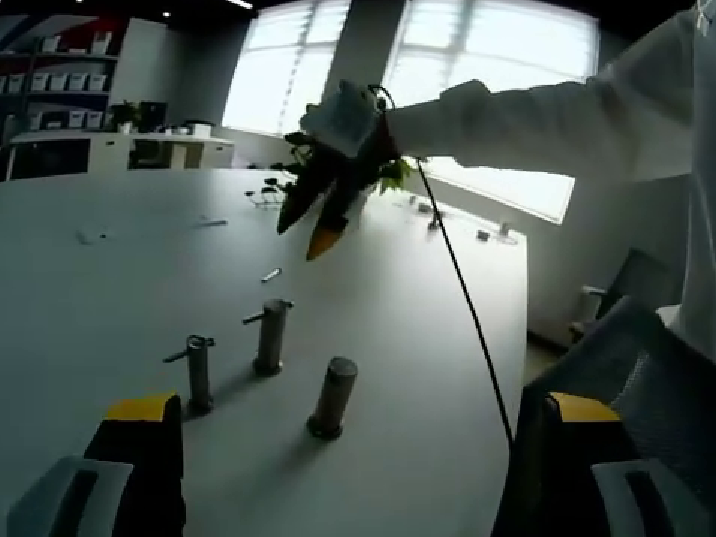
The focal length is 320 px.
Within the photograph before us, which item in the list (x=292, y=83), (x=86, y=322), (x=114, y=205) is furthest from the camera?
(x=292, y=83)

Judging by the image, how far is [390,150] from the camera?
344 millimetres

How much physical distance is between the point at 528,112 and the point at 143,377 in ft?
1.351

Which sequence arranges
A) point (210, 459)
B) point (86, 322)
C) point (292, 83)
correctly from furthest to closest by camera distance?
point (292, 83) > point (86, 322) > point (210, 459)

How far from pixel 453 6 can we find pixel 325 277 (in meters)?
2.876

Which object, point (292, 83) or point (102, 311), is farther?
point (292, 83)

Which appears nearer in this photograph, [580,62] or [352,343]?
[352,343]

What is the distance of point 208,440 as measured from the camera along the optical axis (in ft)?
0.578

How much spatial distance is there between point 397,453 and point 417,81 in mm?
2761

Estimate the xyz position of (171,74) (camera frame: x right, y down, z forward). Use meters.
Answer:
(-3.091, -3.211, 3.845)

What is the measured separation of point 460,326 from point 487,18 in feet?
8.986

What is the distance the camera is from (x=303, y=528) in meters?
0.137

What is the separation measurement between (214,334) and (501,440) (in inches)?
11.36

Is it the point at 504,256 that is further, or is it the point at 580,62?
the point at 580,62

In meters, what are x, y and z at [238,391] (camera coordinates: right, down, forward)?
(-0.095, 0.099, 0.228)

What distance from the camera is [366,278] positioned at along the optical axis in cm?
50.8

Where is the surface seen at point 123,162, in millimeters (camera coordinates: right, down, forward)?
(-2030, -910, 2080)

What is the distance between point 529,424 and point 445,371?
0.377ft

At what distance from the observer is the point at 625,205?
162.9 centimetres

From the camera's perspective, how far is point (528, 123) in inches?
9.75

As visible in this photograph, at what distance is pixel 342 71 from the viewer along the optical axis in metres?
2.620

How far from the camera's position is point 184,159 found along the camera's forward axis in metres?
2.943

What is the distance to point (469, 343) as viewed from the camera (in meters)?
0.395
